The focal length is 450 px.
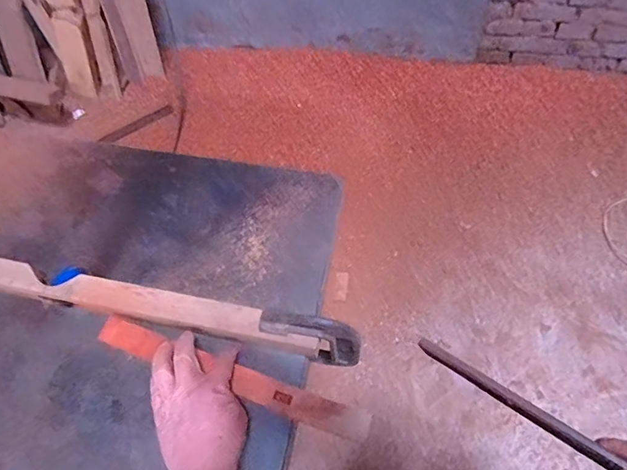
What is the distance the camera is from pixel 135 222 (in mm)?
640

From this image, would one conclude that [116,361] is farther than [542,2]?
No

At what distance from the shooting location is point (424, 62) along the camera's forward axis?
167.9 cm

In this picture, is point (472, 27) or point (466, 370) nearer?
point (466, 370)

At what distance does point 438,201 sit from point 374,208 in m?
0.214

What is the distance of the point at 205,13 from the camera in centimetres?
162.3

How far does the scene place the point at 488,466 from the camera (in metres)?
1.179

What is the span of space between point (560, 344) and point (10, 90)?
1.945 metres

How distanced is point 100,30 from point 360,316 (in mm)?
1318

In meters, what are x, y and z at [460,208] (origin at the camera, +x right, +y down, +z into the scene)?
(0.482, -0.085, 1.504)

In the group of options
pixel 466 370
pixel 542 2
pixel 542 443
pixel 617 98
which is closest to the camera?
pixel 466 370

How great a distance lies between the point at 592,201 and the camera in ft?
4.880

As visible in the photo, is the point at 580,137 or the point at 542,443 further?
the point at 580,137

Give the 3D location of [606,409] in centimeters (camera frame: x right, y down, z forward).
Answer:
(80.0, 47.6, 125.6)

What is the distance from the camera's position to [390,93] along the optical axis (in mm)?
1678

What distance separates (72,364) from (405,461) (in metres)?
0.929

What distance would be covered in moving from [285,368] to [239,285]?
0.121m

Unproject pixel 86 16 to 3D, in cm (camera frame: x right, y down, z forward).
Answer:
(-77.2, -74.4, 153.6)

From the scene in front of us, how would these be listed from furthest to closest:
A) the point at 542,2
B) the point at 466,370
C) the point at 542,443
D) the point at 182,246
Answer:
1. the point at 542,2
2. the point at 542,443
3. the point at 182,246
4. the point at 466,370

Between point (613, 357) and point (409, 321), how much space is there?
1.836 ft

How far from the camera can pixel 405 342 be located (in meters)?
1.305

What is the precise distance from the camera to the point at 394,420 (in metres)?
1.215

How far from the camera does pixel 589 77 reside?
162.9 cm
